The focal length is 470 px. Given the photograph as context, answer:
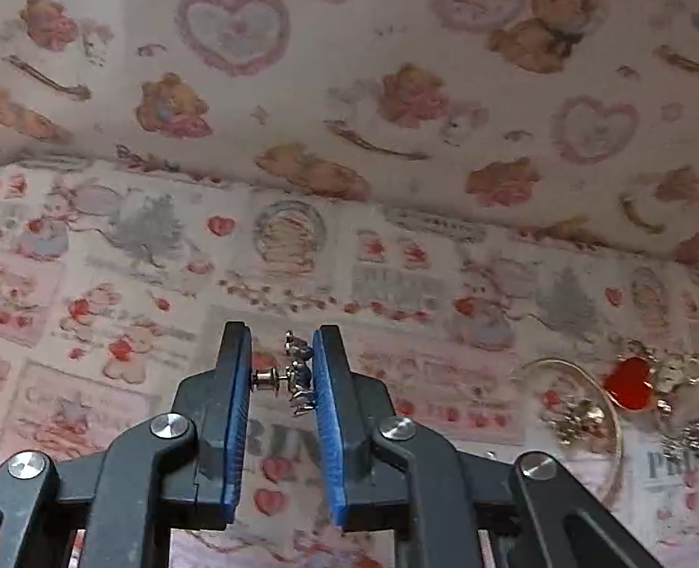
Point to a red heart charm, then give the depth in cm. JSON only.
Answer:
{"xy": [630, 383], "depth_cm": 16.7}

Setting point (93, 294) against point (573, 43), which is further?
point (93, 294)

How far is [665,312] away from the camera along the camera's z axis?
0.634 ft

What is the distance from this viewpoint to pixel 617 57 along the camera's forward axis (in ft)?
0.399

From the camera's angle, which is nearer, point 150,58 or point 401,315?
point 150,58

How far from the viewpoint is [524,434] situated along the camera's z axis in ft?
0.498

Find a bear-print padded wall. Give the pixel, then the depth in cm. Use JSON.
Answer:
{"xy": [279, 30], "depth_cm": 12.4}

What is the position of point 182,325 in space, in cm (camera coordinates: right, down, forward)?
(-5.5, 1.5, 14.9)

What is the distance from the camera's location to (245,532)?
4.67 inches

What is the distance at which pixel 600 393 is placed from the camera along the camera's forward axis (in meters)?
0.166

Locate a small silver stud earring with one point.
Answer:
(290, 376)

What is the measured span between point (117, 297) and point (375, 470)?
113mm

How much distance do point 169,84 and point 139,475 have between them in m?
0.130

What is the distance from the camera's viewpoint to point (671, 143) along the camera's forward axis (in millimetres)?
148

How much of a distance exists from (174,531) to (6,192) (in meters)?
0.162

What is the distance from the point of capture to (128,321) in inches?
5.72

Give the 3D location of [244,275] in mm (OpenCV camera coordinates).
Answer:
(-37, -3, 164)

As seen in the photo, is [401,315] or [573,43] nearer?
[573,43]

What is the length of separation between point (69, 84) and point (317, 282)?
12.2 centimetres

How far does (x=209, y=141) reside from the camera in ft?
0.544

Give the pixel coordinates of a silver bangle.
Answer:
[579, 406]
